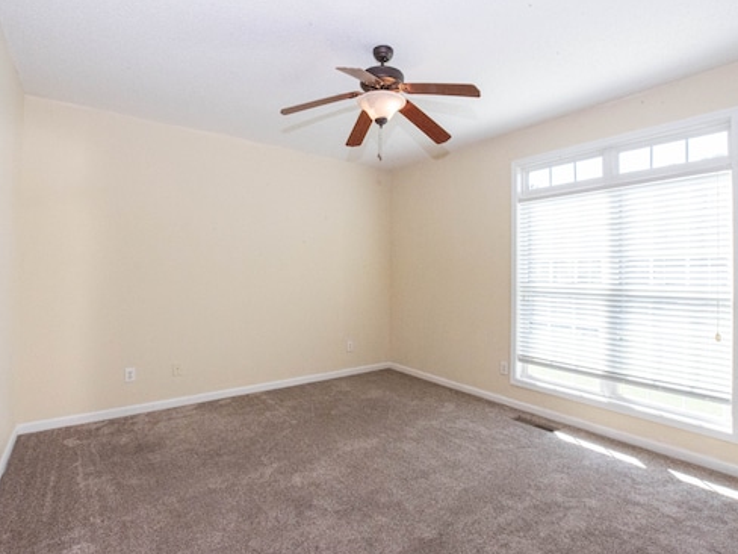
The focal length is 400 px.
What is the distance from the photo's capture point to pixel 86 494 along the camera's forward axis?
2.25 metres

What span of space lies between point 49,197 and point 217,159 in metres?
1.41

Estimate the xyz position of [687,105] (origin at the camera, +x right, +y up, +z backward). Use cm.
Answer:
(219, 118, -274)

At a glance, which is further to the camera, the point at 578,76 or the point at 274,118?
the point at 274,118

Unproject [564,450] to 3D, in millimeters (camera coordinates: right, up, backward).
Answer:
(1412, -1246, -2931)

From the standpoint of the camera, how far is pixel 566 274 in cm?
352

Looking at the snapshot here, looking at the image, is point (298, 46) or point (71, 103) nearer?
point (298, 46)

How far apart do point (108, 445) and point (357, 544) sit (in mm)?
2069

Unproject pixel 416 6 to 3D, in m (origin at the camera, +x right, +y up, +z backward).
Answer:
(0.24, 1.39, -2.02)

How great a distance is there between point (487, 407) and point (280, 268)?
2.54m

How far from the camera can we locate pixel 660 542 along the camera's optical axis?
1.94 m

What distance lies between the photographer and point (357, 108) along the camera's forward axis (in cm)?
327

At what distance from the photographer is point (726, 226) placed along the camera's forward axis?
8.64ft

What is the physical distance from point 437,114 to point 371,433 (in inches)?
106

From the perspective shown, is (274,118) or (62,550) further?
(274,118)

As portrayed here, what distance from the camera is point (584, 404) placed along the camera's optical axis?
3356mm

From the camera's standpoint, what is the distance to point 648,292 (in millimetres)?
3008

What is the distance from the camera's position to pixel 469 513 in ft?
7.04

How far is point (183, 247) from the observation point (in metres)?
3.75

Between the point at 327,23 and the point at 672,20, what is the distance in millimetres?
1857

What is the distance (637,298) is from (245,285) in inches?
138

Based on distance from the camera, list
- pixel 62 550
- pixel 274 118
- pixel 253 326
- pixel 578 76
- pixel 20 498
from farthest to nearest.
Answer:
pixel 253 326, pixel 274 118, pixel 578 76, pixel 20 498, pixel 62 550

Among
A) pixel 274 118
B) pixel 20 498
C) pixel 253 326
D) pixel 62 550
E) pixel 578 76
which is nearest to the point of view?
pixel 62 550
